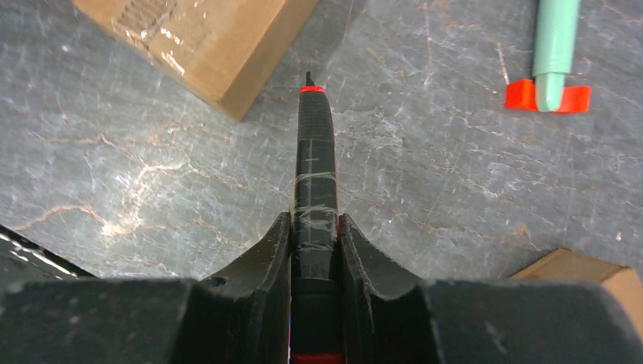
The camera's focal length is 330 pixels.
More than 20 centimeters between the camera and the spot at (306, 183)?
Nope.
Based on this photo, what's the distance between the spot at (474, 220) and the spot at (252, 29)? [cm] Leave out the unit.
28.9
From where this photo was taken, how far away is the spot at (318, 174)? [cm] Leave out the unit.
12.9
Need depth of the spot at (525, 270) from the camera. [cm] Leave out the unit.
35.4
Please estimate how far the spot at (319, 120) lies from the spot at (306, 183). [cm] Leave out the unit.
3.6
What distance is the spot at (319, 120) from the camera at? [cm] Leave out the unit.
14.8
Say whether the spot at (474, 220) sits closer to the lens than the spot at (252, 29) does.
Nope.
